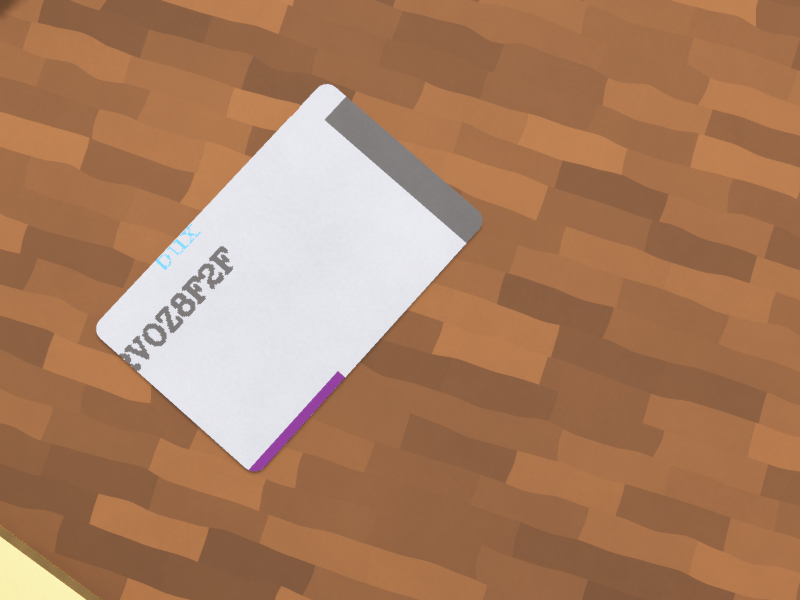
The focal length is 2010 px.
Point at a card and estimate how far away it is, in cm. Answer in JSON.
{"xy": [289, 277], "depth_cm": 49.5}
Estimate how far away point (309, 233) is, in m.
0.498
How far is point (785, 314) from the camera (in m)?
0.501
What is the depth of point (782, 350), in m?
0.499
